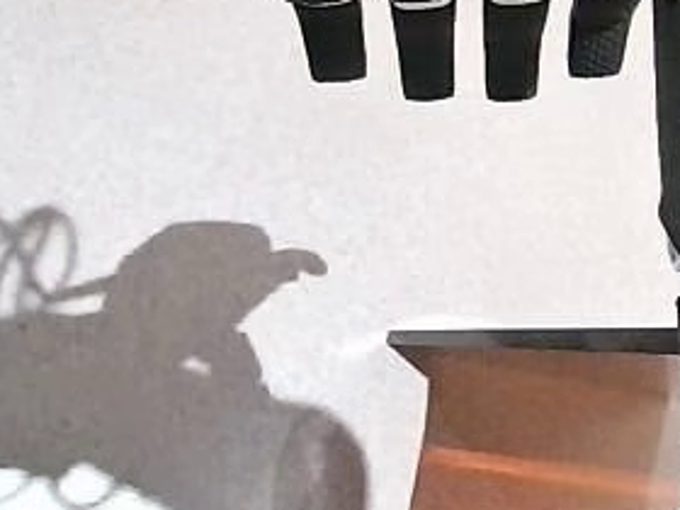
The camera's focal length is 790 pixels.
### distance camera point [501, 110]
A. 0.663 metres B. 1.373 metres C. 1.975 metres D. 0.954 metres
A.

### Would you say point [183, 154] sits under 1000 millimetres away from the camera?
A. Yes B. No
A.

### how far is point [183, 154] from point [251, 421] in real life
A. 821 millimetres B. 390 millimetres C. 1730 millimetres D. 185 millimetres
D.

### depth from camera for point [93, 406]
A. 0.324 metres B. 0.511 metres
B.

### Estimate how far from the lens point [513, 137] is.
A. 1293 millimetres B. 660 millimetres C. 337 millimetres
B.

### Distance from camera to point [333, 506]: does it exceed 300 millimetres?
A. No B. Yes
B.

